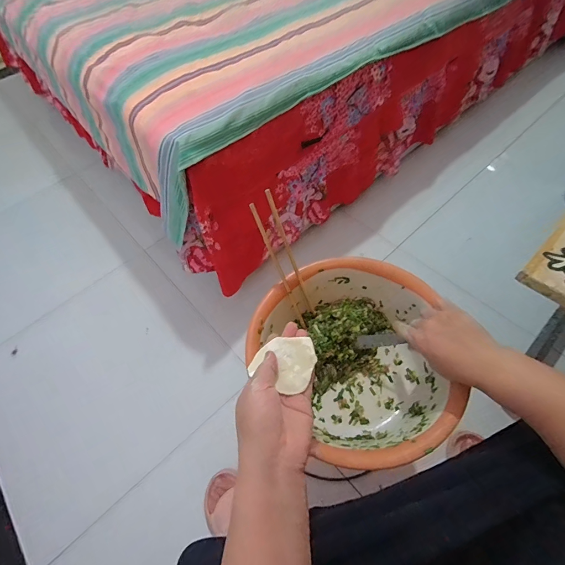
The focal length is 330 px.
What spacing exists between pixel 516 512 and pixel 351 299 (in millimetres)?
329

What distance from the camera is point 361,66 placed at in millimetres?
763

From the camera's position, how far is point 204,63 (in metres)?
0.708

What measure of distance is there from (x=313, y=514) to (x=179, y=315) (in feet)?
2.266

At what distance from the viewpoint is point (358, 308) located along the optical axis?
53.6 centimetres

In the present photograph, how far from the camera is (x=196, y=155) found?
2.024ft

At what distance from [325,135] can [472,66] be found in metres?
0.691

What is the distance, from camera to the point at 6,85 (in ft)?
5.629

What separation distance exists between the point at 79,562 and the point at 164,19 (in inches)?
51.51

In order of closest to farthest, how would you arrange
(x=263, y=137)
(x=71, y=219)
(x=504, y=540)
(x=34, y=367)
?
(x=504, y=540)
(x=263, y=137)
(x=34, y=367)
(x=71, y=219)

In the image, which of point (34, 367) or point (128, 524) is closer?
point (128, 524)

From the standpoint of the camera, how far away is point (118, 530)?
2.402 feet

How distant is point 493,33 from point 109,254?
1584mm

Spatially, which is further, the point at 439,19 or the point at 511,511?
the point at 439,19

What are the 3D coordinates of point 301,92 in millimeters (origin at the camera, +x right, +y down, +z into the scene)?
(42, -415, 709)

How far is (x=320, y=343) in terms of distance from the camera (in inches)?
19.81

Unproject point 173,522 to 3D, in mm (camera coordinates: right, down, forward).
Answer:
(-256, 565, 766)

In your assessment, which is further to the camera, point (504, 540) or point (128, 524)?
point (128, 524)

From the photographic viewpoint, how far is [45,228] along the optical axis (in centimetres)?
127.8

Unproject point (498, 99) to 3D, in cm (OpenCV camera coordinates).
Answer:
(94.4, -79.9, 142.1)

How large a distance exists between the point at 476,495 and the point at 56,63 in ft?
4.249

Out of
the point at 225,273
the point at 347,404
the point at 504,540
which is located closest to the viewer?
the point at 504,540

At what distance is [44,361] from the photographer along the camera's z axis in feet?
2.966
